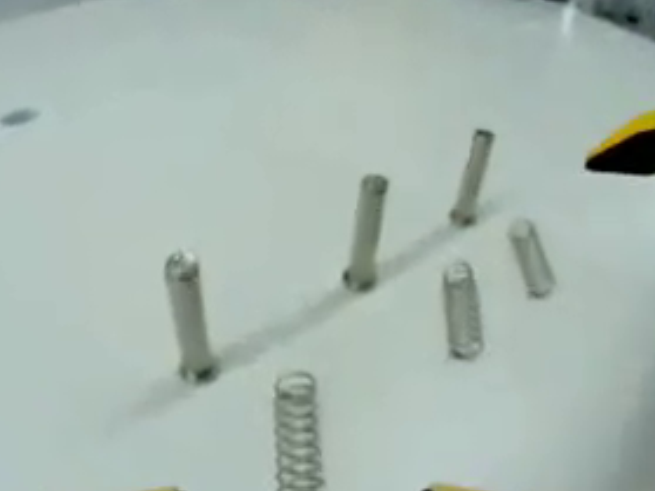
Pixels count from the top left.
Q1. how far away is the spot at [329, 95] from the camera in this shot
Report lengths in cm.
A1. 44.4 centimetres

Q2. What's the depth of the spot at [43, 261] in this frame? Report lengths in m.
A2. 0.236 metres

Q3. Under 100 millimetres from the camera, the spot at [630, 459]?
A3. no

